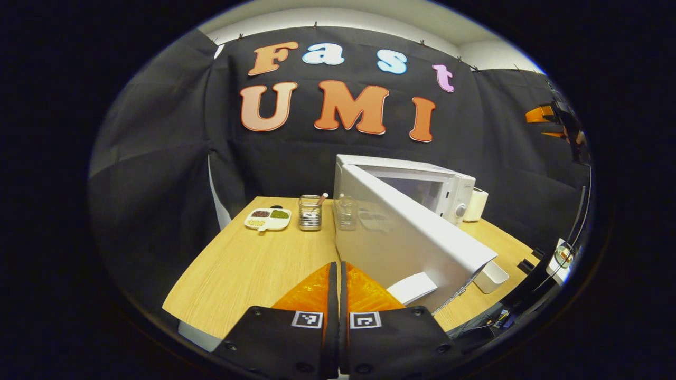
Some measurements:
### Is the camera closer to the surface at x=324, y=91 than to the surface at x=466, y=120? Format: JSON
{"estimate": true}

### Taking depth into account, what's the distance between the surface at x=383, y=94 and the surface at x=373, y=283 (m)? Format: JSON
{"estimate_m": 0.939}

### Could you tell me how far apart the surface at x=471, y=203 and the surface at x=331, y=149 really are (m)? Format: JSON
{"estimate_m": 0.741}

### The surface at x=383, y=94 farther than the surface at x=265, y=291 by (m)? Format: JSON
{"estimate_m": 0.457}

